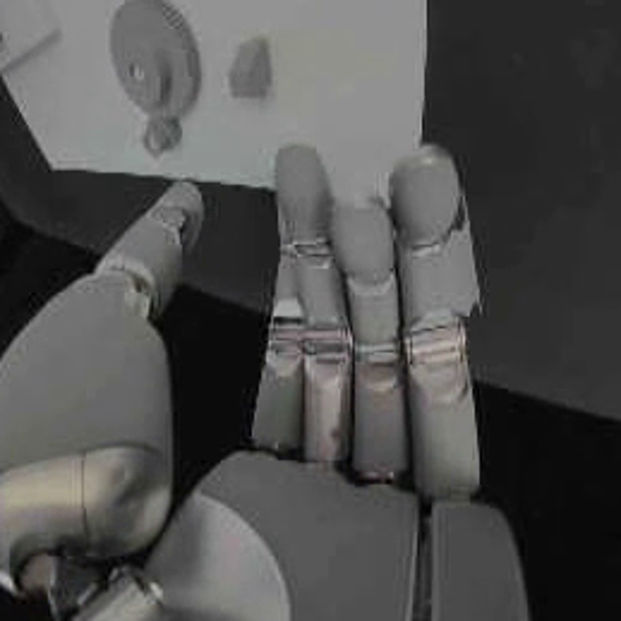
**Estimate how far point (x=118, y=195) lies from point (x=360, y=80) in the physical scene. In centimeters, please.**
Close to 25.7 cm.

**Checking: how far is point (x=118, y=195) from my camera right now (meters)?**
Maybe 0.275 m.

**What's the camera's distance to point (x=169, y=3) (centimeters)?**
I'd estimate 12.4 cm.

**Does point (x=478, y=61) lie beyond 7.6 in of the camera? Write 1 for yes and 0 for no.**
0

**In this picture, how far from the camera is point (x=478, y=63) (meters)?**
It's about 0.116 m away.

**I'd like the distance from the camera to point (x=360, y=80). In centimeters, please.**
That's 13.6 cm.

